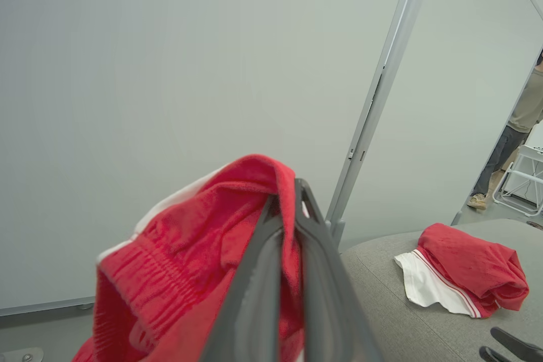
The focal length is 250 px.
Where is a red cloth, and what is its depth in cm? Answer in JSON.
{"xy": [476, 263], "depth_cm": 42.0}
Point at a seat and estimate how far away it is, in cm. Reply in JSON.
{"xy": [532, 155], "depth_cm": 270.1}
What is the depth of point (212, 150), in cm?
55.1
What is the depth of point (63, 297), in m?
0.513
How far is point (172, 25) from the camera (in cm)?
41.7
